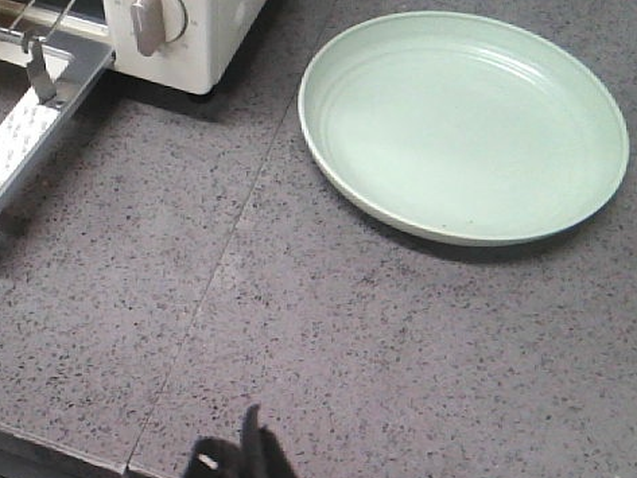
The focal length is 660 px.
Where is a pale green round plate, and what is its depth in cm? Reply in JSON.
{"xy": [458, 125], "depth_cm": 43.3}
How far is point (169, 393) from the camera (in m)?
0.334
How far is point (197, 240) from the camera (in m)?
0.386
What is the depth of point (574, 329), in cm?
35.9
